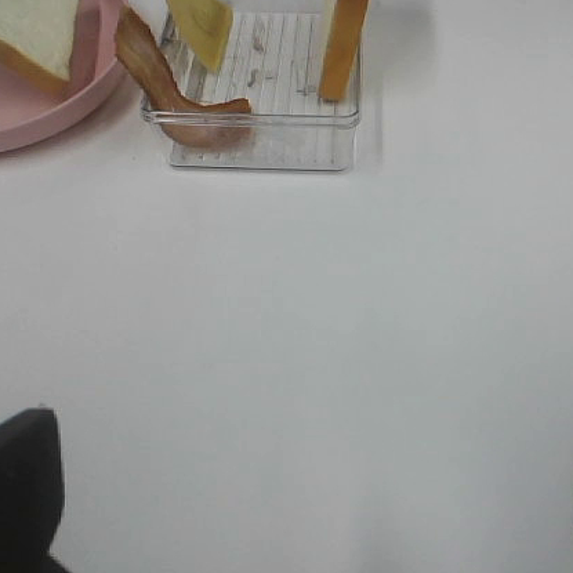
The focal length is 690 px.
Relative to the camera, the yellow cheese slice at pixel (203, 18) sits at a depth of 0.498 metres.
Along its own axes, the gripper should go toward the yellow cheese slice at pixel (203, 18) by 0.080 metres to the left and 0.072 metres up.
